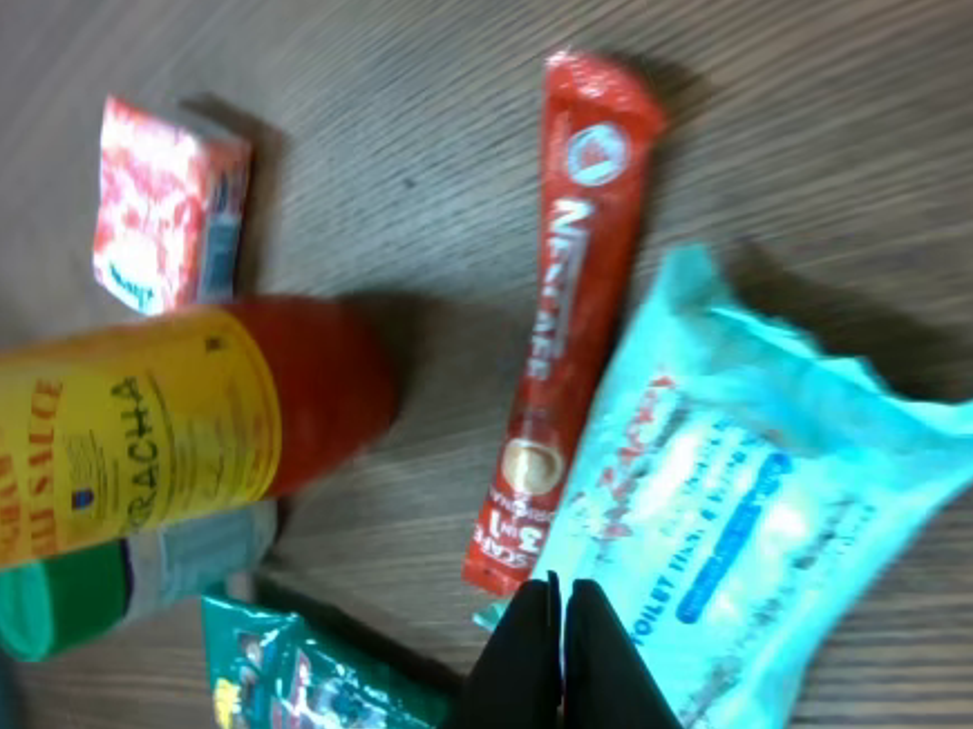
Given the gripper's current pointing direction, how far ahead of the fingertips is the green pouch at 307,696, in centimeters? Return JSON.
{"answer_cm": 11.3}
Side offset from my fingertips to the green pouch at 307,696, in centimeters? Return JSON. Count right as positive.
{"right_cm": -9.3}
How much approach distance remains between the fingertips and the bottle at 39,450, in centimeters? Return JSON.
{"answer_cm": 5.6}
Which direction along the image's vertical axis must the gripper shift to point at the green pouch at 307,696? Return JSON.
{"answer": "down"}
